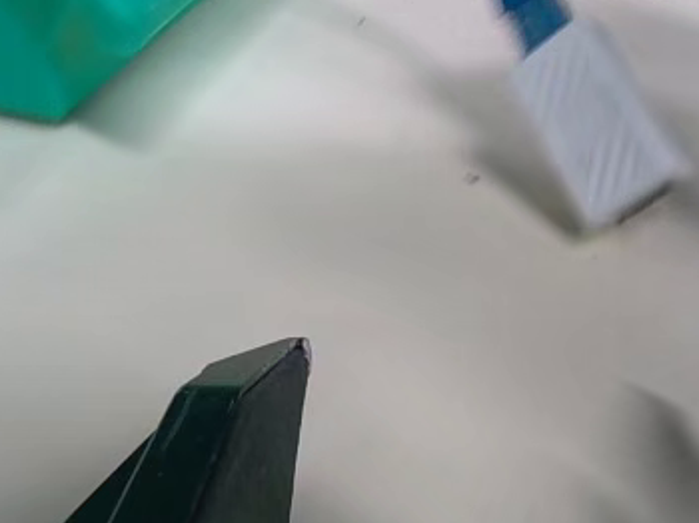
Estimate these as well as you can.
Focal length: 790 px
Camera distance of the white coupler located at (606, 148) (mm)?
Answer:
149 mm
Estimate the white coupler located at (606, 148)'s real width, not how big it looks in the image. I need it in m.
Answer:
0.019 m
